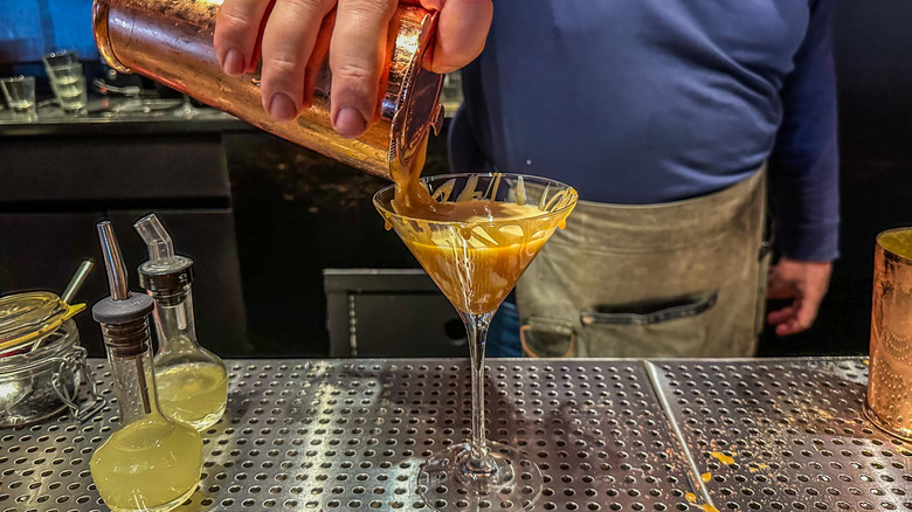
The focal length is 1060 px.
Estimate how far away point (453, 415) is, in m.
0.712
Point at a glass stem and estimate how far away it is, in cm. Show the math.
Pixel: (477, 382)
Opposite edges: (476, 315), (479, 469)
Size in the image = √((479 - 476)² + (469 - 315)²) = 154 px
Actual size ≈ 9.7 cm
Distance = focal length × actual size / size in the image = 1060 × 9.7 / 154 = 66.8 cm
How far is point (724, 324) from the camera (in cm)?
102.8
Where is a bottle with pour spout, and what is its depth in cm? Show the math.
Pixel: (178, 336)
Opposite edges: (150, 216), (204, 429)
Size in the image = √((204 - 150)² + (429 - 216)²) = 220 px
Actual size ≈ 14.2 cm
Distance = focal length × actual size / size in the image = 1060 × 14.2 / 220 = 68.4 cm
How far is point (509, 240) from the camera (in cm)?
62.2
